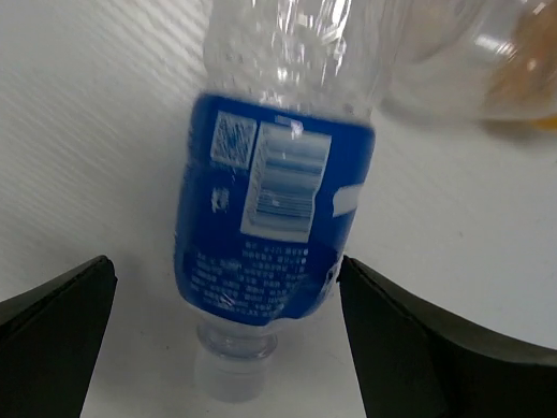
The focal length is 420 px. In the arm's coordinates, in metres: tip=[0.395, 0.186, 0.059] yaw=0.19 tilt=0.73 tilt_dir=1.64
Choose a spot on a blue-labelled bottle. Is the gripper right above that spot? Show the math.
Blue-labelled bottle: at (304, 34)
Going straight down, the gripper lands at: (226, 266)
Gap right in the image ~ 0.035 m
Gap up in the image ~ 0.088 m
Image right, in the arm's axes = (cos(yaw), sin(yaw)) = (cos(0.19), sin(0.19)) = (0.982, 0.189)
Image up, in the arm's axes = (-sin(yaw), cos(yaw)) = (-0.189, 0.982)
Move = gap right * image right + gap up * image up = 0.035 * (0.982, 0.189) + 0.088 * (-0.189, 0.982) = (0.018, 0.093) m
Goal = tip + move = (0.395, 0.186) + (0.018, 0.093) = (0.413, 0.279) m
Length of the move = sqrt(0.018**2 + 0.093**2) = 0.095 m
Lined up (within 0.02 m)? 0.095 >= 0.02, so no
